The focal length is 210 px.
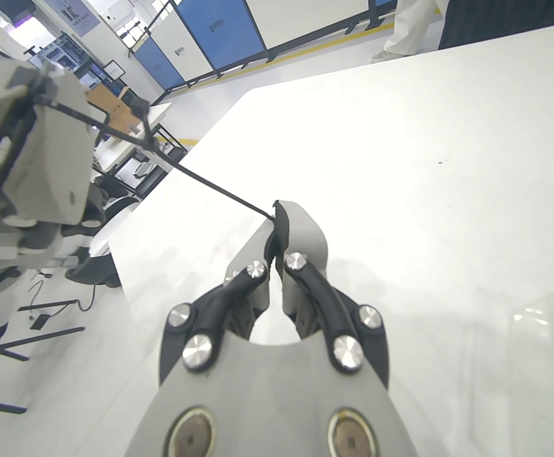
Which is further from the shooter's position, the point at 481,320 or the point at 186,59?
the point at 186,59

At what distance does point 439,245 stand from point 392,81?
278 mm

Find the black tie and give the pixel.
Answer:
[208,184]

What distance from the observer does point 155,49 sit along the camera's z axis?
129.96 inches

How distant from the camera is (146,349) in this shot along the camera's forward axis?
0.243m

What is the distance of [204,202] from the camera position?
370 millimetres

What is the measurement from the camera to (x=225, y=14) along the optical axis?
2.346 metres

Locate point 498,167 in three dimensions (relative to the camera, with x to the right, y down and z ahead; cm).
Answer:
(19.8, -4.6, 17.7)

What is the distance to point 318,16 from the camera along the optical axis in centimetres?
191.9

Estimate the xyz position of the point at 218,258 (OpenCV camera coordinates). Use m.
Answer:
(-0.087, 0.055, 0.275)

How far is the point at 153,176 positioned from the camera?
1.828 m

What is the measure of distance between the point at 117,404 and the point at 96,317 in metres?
0.777

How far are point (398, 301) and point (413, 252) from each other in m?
0.045

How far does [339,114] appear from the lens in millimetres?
323

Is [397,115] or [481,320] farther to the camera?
[397,115]

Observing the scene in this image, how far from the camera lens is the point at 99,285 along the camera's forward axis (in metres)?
1.731

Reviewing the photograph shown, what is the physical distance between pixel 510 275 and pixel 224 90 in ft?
10.442

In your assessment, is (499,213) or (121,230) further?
(121,230)
